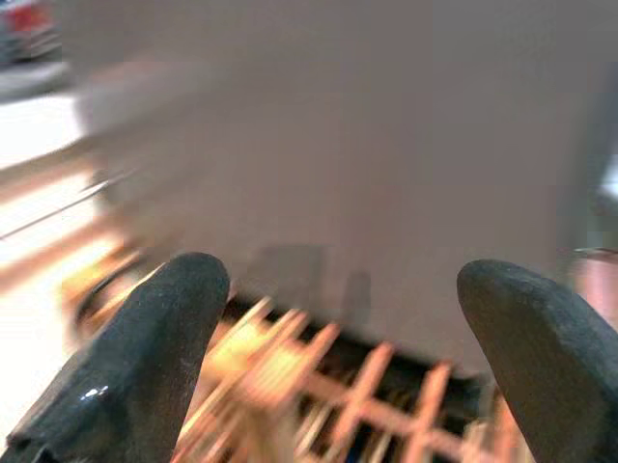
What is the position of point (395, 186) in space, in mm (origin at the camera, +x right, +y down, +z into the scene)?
(44, -26, 214)

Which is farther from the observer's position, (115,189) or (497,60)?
(115,189)

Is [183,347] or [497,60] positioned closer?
[183,347]

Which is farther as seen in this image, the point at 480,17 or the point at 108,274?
the point at 108,274

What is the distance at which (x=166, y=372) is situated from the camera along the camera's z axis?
6.6 cm

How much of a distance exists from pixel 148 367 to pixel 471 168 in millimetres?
171

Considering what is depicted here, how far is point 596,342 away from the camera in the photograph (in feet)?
0.201

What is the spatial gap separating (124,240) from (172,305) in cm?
36.4

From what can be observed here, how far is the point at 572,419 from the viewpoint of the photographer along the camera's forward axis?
0.063 meters

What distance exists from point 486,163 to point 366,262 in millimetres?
100

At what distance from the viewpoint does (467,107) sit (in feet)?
0.571

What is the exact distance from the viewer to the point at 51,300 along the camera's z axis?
0.402 meters

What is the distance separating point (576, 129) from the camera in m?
0.160

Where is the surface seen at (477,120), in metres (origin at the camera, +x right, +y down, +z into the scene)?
(0.073, -0.052, 0.175)

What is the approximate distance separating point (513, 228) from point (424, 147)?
0.197 ft

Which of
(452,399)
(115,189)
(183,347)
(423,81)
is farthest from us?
(115,189)

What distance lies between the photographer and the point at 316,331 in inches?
12.59

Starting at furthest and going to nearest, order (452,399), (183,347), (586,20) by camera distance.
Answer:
(452,399) → (586,20) → (183,347)

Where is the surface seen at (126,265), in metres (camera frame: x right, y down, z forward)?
(-0.200, 0.032, 0.414)

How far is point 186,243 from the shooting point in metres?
0.343

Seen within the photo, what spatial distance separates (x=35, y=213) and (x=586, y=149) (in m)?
0.430

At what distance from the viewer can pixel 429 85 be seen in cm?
17.7

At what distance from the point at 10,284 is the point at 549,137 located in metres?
0.443
